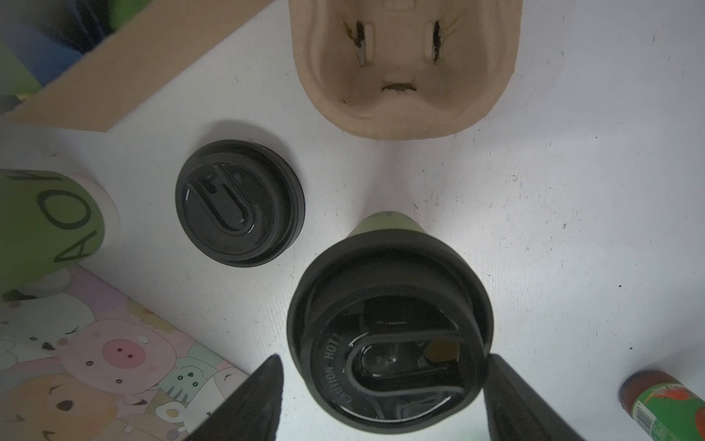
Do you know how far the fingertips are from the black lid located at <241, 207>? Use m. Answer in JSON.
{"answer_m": 0.136}
